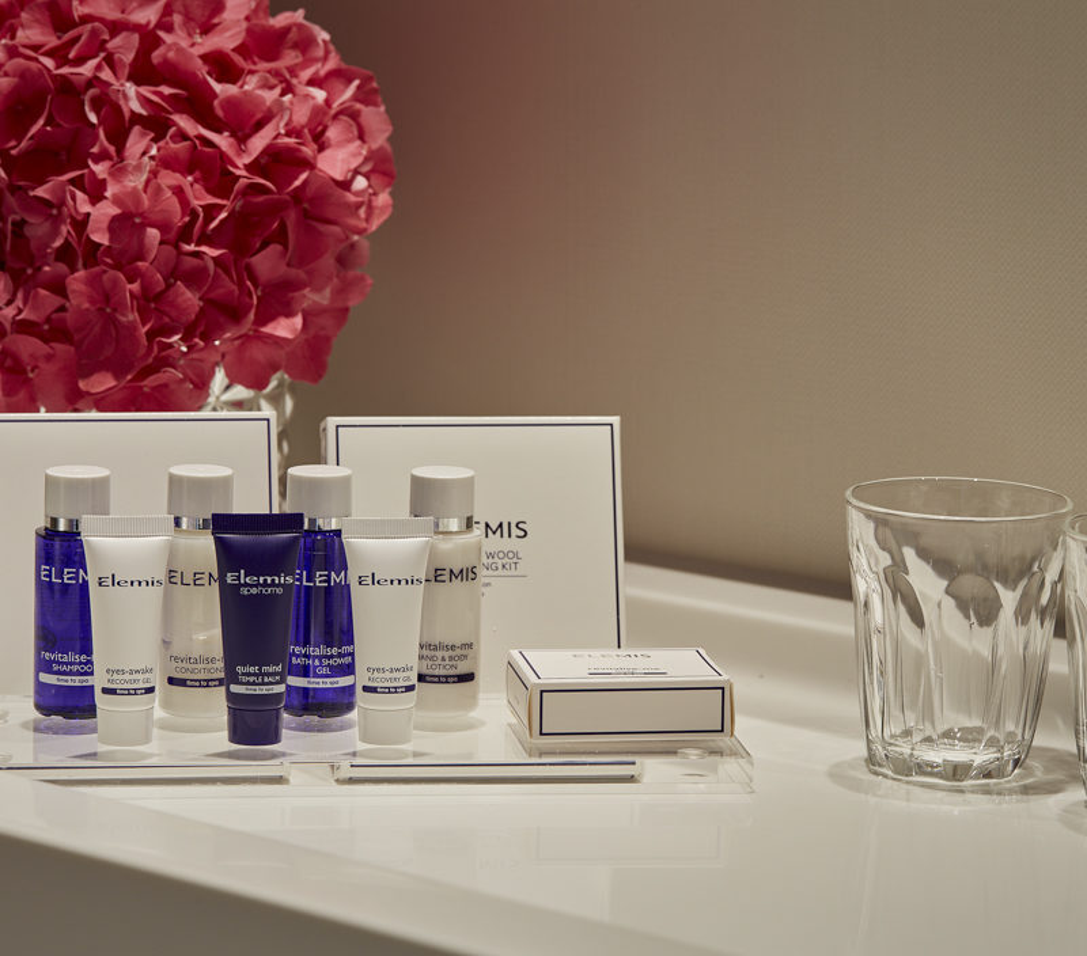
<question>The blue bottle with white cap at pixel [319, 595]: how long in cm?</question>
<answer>roughly 9.0 centimetres</answer>
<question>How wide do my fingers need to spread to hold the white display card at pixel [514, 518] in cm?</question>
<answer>roughly 11.4 centimetres</answer>
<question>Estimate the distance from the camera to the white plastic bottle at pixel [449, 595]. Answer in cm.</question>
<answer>roughly 81.0 centimetres</answer>
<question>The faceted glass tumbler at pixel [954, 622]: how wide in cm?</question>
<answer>roughly 7.0 centimetres</answer>
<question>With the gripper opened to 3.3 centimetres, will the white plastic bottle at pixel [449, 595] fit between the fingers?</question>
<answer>yes</answer>
